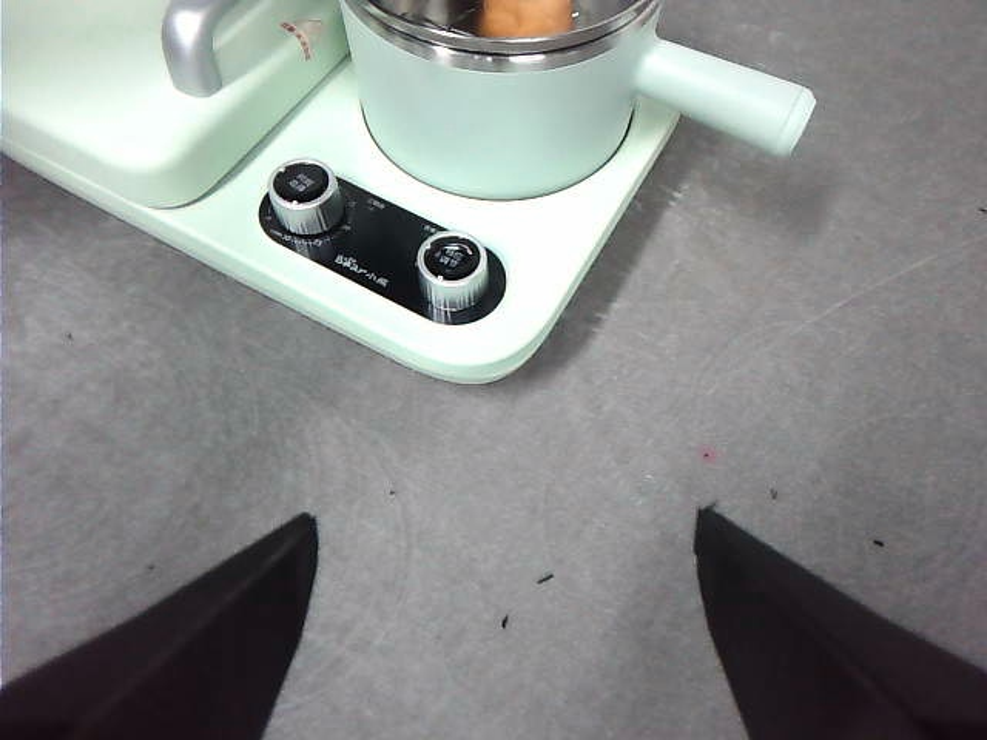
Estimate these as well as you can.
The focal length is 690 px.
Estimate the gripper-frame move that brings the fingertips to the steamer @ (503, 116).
left: 0.1 centimeters / up: 6.4 centimeters / forward: 23.1 centimeters
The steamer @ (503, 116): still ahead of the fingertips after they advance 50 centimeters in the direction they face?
no
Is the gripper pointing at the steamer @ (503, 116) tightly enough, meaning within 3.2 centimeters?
no
